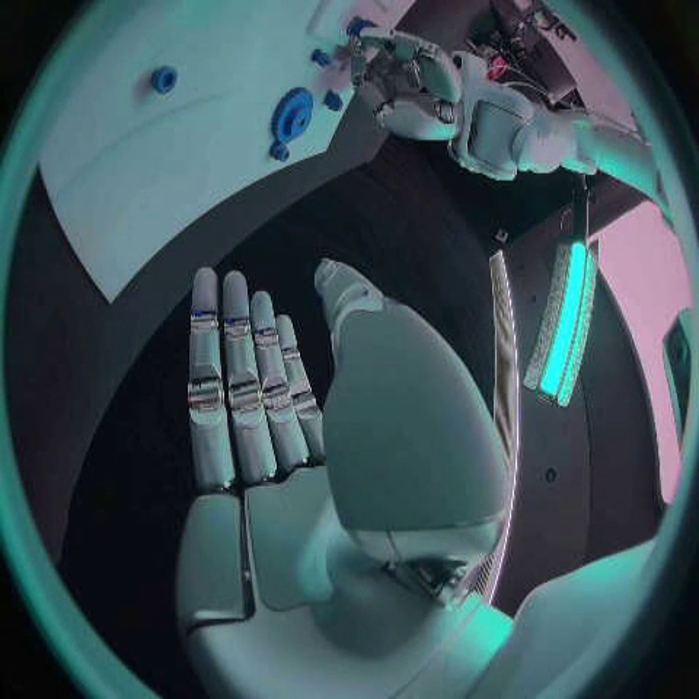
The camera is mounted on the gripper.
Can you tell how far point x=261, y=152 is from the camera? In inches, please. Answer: 7 inches
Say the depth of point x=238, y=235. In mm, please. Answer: 288 millimetres
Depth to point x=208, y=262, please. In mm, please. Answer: 261 millimetres
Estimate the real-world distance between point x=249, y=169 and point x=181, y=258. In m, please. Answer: 0.12 metres
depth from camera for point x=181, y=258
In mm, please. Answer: 191 millimetres
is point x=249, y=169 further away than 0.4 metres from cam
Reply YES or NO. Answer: NO
